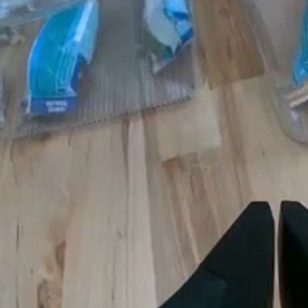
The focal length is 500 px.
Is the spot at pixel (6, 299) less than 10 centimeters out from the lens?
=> no
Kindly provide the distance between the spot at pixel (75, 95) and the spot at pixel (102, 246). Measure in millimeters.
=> Looks like 94 millimeters.
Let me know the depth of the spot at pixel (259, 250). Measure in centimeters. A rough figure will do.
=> I'd estimate 8 centimeters.
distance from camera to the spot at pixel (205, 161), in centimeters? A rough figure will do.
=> 27 centimeters from the camera.
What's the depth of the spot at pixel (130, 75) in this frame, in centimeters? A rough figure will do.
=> The depth is 30 centimeters.
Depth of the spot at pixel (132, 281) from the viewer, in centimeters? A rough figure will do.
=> The spot at pixel (132, 281) sits about 23 centimeters away.
